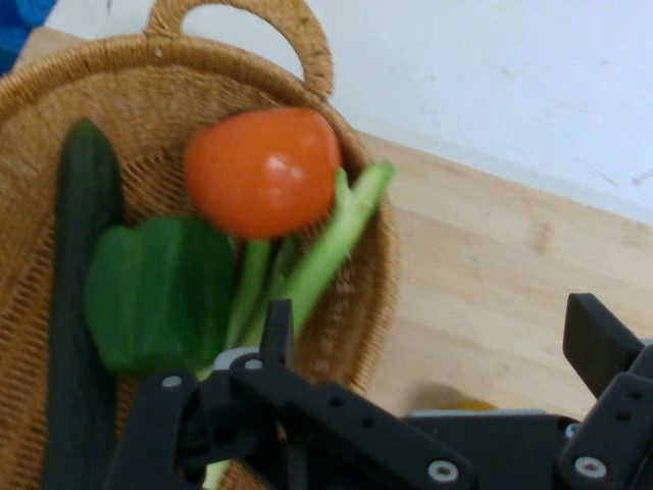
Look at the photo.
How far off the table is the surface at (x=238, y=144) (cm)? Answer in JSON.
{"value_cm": 11.6}
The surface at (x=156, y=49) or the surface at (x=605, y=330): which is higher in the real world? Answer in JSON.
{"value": "surface at (x=605, y=330)"}
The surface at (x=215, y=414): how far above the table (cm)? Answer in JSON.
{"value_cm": 26.4}
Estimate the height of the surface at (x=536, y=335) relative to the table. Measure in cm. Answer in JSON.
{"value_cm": 0.0}
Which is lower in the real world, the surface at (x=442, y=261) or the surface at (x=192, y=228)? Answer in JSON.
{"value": "surface at (x=442, y=261)"}
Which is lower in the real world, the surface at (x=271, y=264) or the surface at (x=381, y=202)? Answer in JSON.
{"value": "surface at (x=271, y=264)"}
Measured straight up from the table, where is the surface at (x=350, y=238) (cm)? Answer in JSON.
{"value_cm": 8.3}
